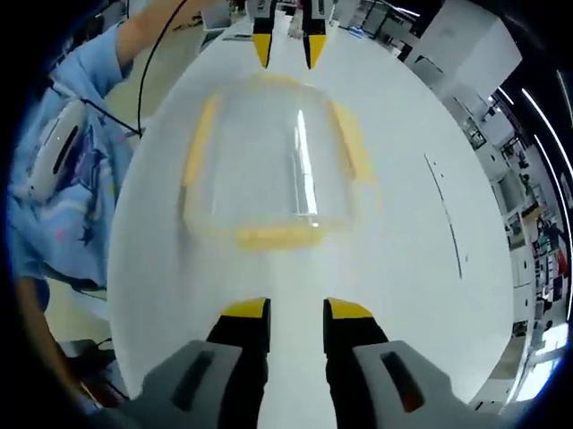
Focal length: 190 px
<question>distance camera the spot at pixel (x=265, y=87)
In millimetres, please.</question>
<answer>about 300 mm</answer>
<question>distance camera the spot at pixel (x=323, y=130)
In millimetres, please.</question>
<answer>about 285 mm</answer>
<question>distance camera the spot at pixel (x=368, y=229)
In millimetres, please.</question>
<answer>about 235 mm</answer>
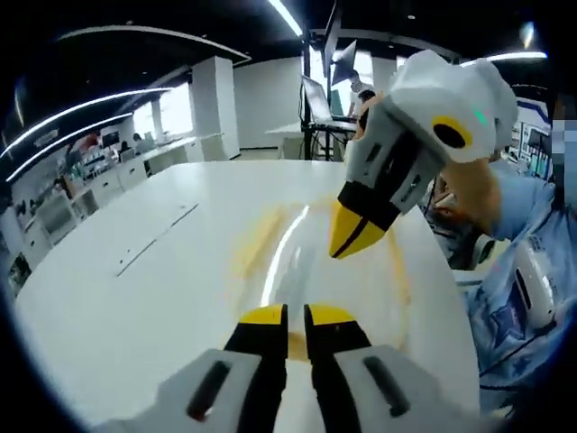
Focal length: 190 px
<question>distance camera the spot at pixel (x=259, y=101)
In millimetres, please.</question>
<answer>about 4267 mm</answer>
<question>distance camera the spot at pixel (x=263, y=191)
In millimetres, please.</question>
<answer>about 521 mm</answer>
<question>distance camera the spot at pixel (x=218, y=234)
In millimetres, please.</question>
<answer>about 349 mm</answer>
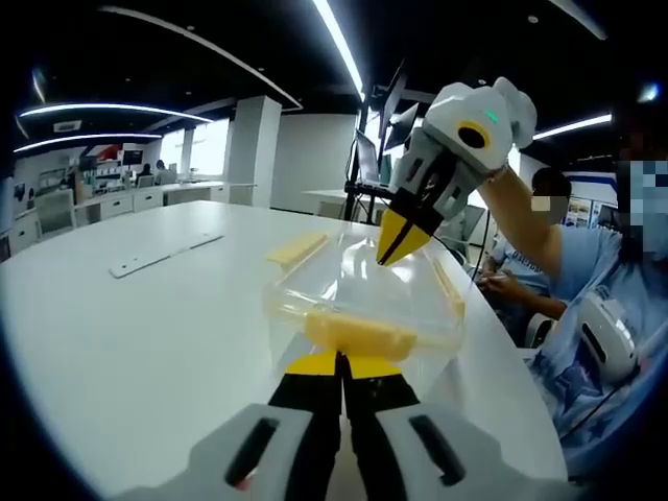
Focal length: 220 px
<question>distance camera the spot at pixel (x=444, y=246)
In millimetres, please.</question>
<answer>about 664 mm</answer>
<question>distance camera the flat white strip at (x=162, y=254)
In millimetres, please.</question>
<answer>about 324 mm</answer>
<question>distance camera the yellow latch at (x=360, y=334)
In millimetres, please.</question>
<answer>about 108 mm</answer>
